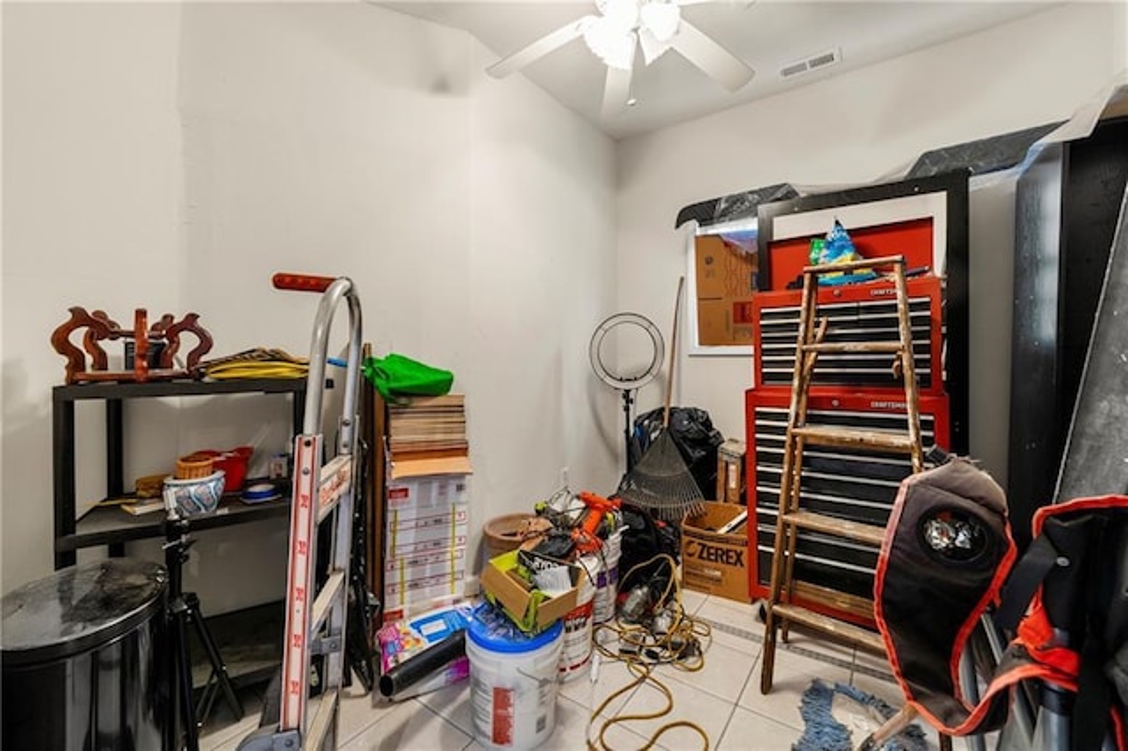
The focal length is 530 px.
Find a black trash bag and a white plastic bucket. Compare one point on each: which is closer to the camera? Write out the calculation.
Black trash bag: at (686, 443), depth ≈ 236.2 cm
White plastic bucket: at (580, 624), depth ≈ 157.3 cm
Compare the depths: 157.3 < 236.2
Answer: white plastic bucket
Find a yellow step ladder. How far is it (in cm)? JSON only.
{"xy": [834, 439], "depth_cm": 152.6}
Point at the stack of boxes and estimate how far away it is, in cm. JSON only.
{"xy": [425, 505], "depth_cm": 170.9}
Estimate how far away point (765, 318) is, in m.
1.867
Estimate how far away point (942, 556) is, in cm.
78.0
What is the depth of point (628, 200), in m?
2.833
